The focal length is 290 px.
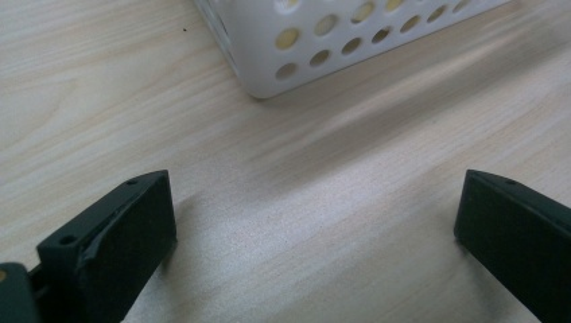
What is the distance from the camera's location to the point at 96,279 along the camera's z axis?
0.179 ft

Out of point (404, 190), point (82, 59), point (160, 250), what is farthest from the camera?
point (82, 59)

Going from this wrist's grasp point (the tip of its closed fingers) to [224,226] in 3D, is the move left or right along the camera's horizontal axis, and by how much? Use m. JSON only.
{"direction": "left", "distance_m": 0.030}

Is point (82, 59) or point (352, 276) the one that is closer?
point (352, 276)

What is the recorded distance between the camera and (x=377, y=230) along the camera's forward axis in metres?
0.095

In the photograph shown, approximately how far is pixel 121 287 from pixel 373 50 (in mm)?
116

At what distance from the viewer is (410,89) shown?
122mm

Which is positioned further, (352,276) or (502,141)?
(502,141)

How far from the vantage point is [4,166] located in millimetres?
104

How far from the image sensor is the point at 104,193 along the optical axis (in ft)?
0.330

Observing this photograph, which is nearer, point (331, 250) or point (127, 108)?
point (331, 250)

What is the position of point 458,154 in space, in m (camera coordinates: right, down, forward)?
(0.065, -0.003, 0.109)

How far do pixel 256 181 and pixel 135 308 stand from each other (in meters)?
0.053

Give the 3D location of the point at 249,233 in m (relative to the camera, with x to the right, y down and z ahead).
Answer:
(-0.012, 0.023, 0.095)

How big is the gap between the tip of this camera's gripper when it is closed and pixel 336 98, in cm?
3.5

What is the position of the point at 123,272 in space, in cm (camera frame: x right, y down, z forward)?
(-3.5, 2.4, 6.2)

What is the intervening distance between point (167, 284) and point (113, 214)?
0.037m

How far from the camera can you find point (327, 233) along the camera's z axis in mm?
95

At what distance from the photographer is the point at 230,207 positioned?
9.8cm

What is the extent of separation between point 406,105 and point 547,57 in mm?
75

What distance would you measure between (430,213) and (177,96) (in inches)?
4.15

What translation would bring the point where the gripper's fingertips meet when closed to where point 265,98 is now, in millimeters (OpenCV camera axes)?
(-18, -33, 6)

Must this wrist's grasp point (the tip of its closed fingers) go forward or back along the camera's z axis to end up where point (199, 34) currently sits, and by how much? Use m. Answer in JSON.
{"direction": "forward", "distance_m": 0.023}

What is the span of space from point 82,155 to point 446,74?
5.91 inches

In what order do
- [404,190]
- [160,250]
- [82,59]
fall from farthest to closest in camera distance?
[82,59] > [404,190] > [160,250]

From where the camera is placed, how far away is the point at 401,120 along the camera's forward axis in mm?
115

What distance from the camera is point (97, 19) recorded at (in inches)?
5.53
